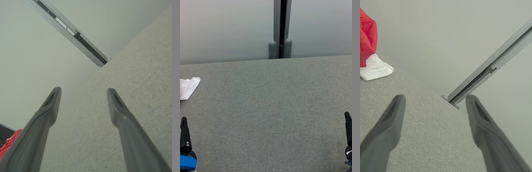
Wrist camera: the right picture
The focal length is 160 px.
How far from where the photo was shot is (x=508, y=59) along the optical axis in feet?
2.396

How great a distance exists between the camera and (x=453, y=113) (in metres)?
0.451

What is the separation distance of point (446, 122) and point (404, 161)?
0.560ft

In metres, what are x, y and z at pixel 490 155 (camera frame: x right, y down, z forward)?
(0.019, 0.030, 0.069)

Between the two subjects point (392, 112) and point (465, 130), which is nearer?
point (392, 112)

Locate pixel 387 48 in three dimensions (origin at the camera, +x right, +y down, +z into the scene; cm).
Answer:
(-25.4, -16.0, 69.0)

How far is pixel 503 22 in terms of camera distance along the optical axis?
652mm

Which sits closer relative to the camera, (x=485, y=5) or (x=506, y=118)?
(x=485, y=5)

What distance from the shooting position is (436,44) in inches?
26.98

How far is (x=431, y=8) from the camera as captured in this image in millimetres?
621

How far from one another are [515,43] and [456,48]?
0.832 ft

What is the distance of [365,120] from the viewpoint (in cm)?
23.1

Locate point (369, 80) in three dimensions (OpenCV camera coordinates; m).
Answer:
(-0.142, -0.010, 0.292)

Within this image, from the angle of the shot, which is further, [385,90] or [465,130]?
[465,130]

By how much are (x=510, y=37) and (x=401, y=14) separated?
455 mm

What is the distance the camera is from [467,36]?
674 millimetres

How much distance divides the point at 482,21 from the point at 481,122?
0.642 meters

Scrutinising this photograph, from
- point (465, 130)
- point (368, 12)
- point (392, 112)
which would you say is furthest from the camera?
point (368, 12)

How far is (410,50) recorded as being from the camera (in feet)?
2.281

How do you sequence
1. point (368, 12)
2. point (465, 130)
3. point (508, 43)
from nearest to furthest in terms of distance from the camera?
1. point (465, 130)
2. point (368, 12)
3. point (508, 43)

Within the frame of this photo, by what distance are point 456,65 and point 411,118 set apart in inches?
18.52

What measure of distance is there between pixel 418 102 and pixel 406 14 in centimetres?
42.8

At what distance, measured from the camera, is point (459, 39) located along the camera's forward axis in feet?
2.230
